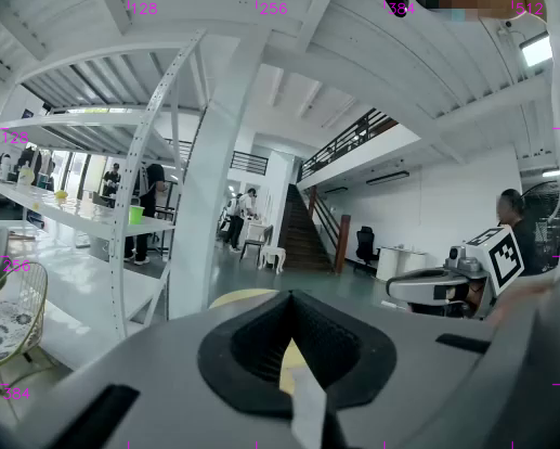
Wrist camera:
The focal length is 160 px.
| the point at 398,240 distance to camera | 3.38 m |
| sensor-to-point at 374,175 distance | 4.01 m |
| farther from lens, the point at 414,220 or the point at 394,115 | the point at 414,220 |
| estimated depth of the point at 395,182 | 3.57 m |
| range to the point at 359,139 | 3.77 m |
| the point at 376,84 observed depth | 1.20 m |
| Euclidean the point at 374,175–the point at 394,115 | 2.74 m |
